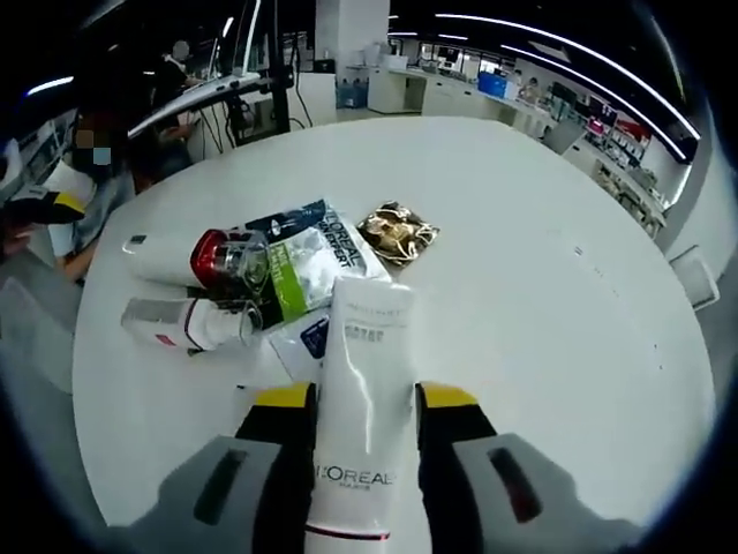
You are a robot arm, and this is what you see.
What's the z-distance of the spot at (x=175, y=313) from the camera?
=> 11.9 centimeters
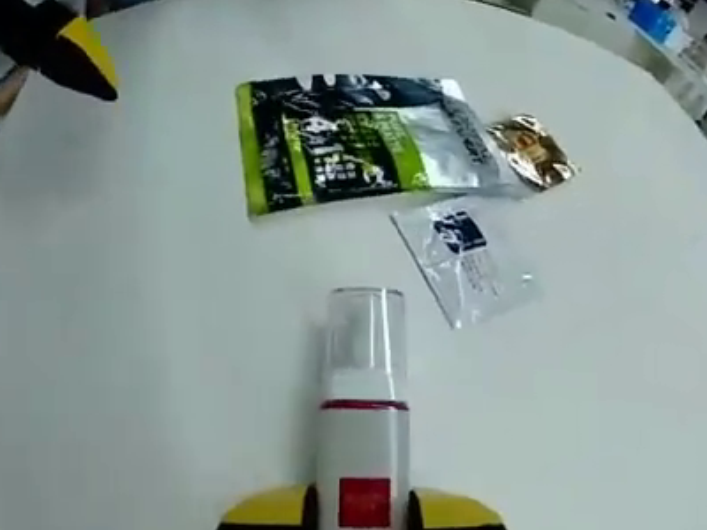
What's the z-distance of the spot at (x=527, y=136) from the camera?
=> 24.0 centimeters
